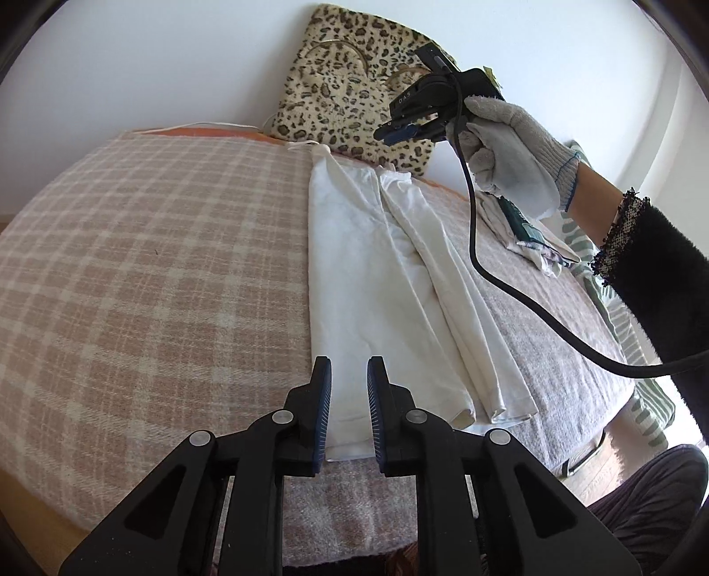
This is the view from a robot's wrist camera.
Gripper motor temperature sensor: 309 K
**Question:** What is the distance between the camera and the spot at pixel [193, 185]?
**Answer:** 26.8 cm

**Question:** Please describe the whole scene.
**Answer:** A white piece of clothing is spread out on a bed covered with a brown and cream checked cloth, with a leopard-print item propped against the wall behind it. On the right, a person with a gloved hand and a dark fuzzy sleeve holds a black device with a cable running from it. Black gripper jaws show at the bottom of the view.

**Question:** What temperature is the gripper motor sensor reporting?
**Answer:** The gripper motor temperature sensor reads 309 K.

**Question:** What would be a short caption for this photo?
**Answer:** White garment laid on a checked bed

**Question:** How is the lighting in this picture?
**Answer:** The scene is brightly lit, with the strongest light on the right side.

